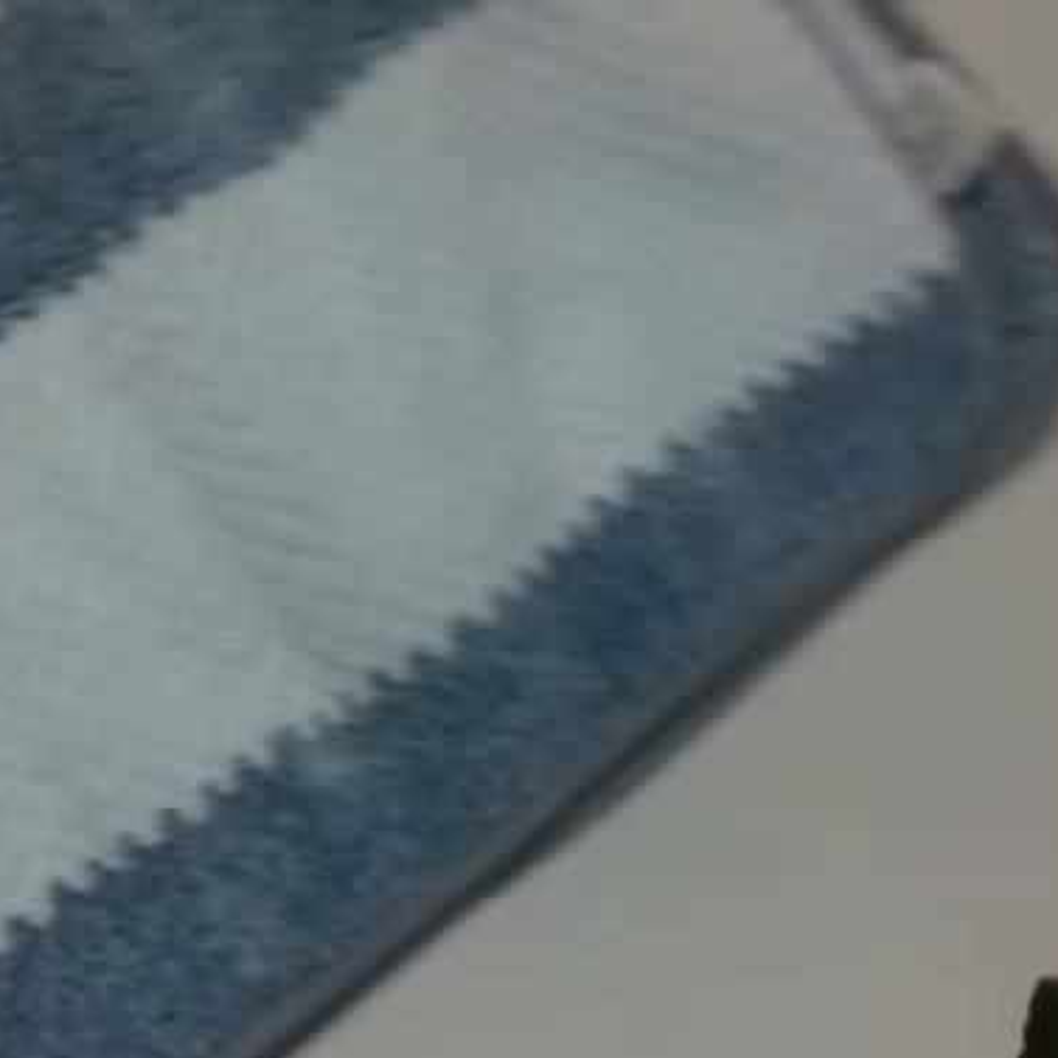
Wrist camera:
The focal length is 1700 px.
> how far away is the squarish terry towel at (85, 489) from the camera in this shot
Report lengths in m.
Somewhere near 0.314m.
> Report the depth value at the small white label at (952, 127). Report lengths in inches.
Depth: 13.7in.
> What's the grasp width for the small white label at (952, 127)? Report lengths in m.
Probably around 0.023m.
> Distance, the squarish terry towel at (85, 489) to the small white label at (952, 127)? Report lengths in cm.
Around 18.9cm, point to point.
